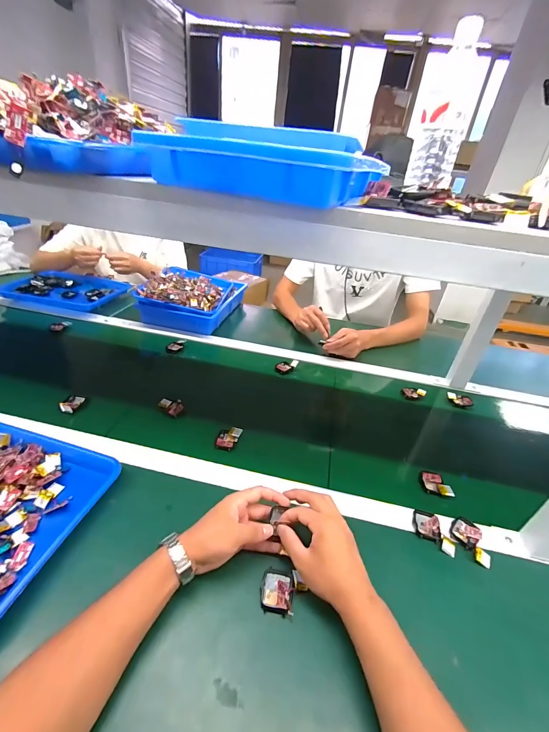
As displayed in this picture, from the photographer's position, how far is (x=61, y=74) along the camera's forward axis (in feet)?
6.160

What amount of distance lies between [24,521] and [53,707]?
9.07 inches

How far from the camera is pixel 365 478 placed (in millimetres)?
581

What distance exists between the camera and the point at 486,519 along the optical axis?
51.5cm

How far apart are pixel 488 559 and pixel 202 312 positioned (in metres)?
0.790

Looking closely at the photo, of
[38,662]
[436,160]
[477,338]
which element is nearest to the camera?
[38,662]

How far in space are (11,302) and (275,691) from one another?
45.87 inches

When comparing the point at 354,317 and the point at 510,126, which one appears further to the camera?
the point at 510,126

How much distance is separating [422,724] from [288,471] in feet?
1.173

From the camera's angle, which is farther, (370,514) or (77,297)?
(77,297)

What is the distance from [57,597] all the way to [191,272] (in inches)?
36.75

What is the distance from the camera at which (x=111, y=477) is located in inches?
18.80

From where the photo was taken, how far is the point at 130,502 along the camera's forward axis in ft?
1.600

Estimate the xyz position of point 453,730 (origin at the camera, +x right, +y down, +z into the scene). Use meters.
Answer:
(0.147, 0.299, 0.262)

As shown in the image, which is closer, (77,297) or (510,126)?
(77,297)

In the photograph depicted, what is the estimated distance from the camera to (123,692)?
30.5cm

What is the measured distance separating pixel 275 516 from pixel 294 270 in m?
0.865

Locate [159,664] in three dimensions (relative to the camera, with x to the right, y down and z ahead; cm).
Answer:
(-11.8, 30.6, 32.8)

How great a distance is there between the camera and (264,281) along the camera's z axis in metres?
2.567

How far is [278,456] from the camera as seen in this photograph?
60.5 centimetres

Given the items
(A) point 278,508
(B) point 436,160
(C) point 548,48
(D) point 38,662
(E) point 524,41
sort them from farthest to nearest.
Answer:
(E) point 524,41 > (C) point 548,48 > (B) point 436,160 > (A) point 278,508 > (D) point 38,662

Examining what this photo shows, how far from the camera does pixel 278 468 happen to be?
597mm

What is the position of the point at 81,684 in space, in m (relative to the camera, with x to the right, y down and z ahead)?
(-0.169, 0.279, 0.280)
